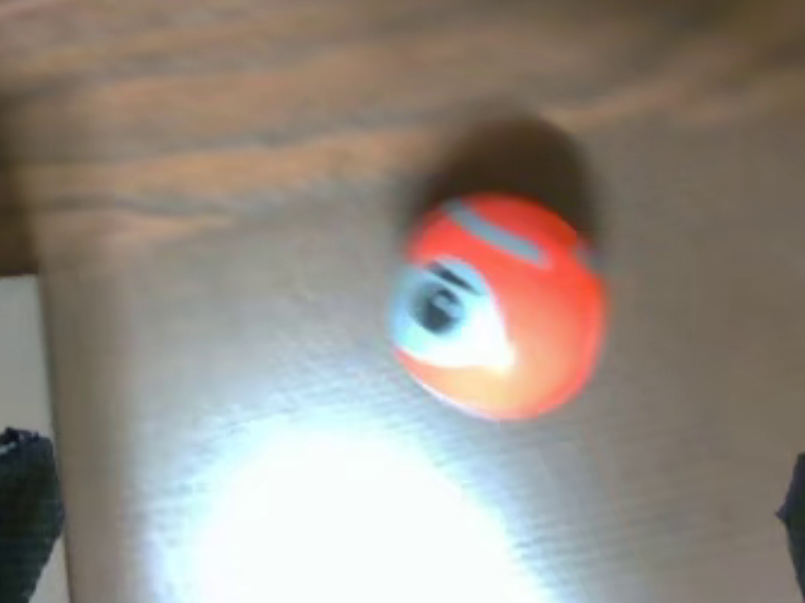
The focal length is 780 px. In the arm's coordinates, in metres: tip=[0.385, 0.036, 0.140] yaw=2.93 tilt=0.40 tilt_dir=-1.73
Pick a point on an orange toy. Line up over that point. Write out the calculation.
Orange toy: at (501, 296)
Going straight down, the gripper lands at: (426, 347)
Error right in the picture: about 0.018 m
Error up in the picture: about 0.013 m
Picture right, in the arm's axes = (cos(yaw), sin(yaw)) = (cos(2.93), sin(2.93)) = (-0.978, 0.210)
Picture up, in the arm's axes = (-sin(yaw), cos(yaw)) = (-0.210, -0.978)
Move = error right * picture right + error up * picture up = 0.018 * (-0.978, 0.210) + 0.013 * (-0.210, -0.978) = (-0.020, -0.009) m
New position = tip + move = (0.385, 0.036) + (-0.020, -0.009) = (0.365, 0.027) m
Length of the move = sqrt((-0.020)^2 + (-0.009)^2) = 0.022 m
Lined up already (within 0.02 m)? 0.022 >= 0.02, so no
